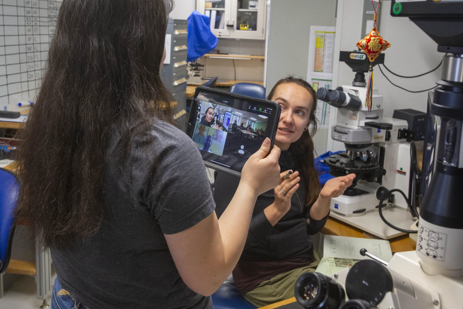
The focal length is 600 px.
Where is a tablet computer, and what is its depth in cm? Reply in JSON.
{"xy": [230, 127], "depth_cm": 152.4}
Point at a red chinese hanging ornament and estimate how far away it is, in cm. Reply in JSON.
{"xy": [372, 50], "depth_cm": 167.8}
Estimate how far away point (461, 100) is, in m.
1.029
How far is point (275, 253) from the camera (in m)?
1.801
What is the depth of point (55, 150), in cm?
117.6
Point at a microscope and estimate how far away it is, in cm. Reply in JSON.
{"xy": [369, 143], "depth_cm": 203.5}
